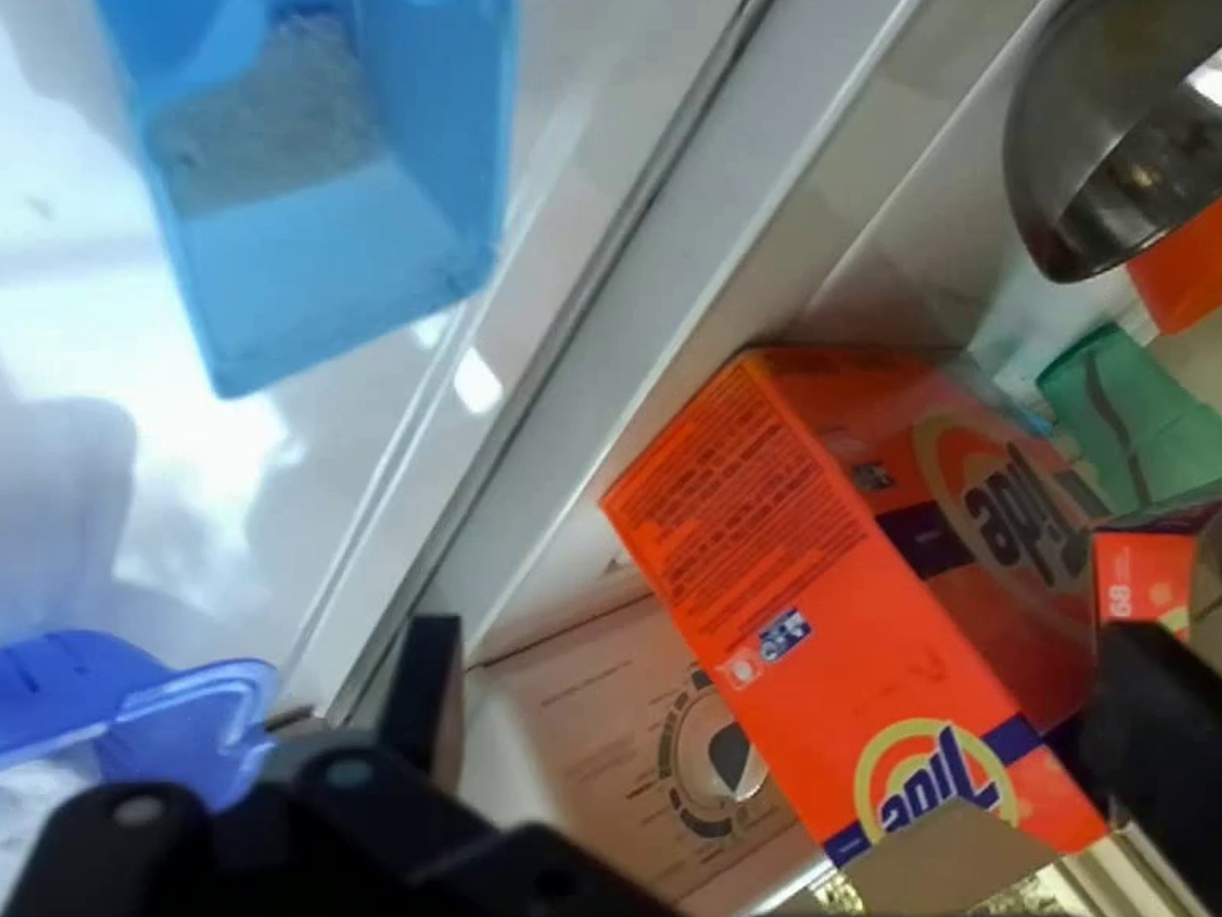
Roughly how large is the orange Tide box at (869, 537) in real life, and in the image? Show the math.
True span ≈ 21.2 cm
Opposite edges: (749, 350), (1071, 851)
Apparent span = √((1071 - 749)² + (851 - 350)²) = 596 px
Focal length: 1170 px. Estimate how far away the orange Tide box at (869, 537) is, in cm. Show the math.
Distance = focal length · true span / apparent span = 1170 · 21.2 / 596 = 41.6 cm
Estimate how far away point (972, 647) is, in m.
0.407
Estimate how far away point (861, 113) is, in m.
0.356
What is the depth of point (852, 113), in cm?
35.2
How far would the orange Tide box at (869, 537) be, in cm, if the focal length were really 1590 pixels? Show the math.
Distance = focal length · true span / apparent span = 1590 · 21.2 / 596 = 56.6 cm
